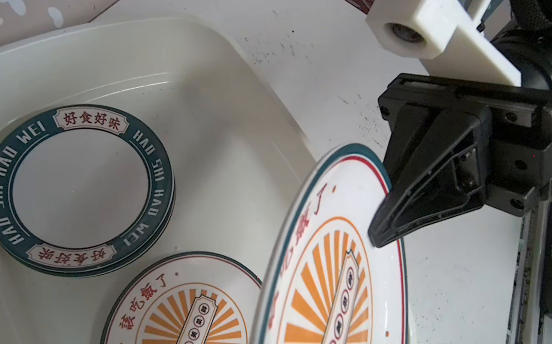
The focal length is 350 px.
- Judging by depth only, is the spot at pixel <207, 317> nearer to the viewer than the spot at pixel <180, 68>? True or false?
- true
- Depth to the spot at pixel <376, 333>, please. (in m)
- about 0.200 metres
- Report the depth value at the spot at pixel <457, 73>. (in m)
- about 0.213 metres
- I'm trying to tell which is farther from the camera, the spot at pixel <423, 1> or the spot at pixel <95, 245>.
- the spot at pixel <95, 245>
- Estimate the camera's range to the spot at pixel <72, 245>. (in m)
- about 0.334 metres
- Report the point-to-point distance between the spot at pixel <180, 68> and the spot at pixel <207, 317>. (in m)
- about 0.296 metres
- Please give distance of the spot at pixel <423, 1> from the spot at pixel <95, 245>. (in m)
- about 0.336 metres
